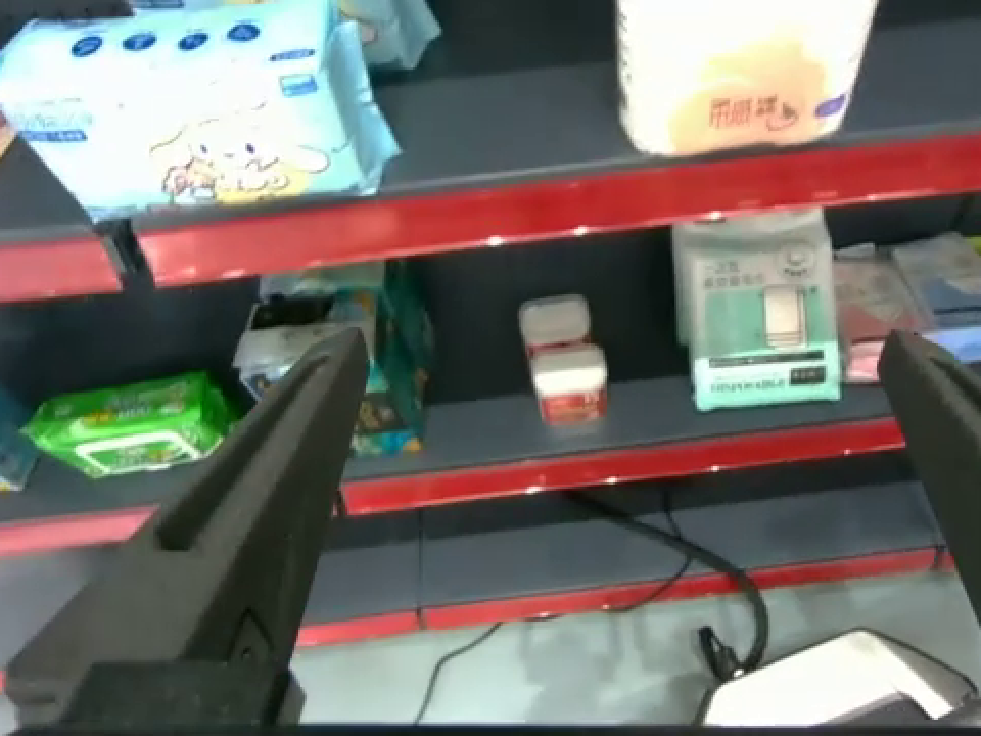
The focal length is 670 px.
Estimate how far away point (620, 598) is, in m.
1.067
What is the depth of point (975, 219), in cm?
92.3
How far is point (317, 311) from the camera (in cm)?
67.0
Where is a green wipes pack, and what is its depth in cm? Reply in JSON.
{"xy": [150, 426], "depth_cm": 72.1}
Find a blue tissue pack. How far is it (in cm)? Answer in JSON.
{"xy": [191, 109], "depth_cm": 39.2}
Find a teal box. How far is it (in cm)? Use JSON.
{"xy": [753, 279], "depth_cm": 79.3}
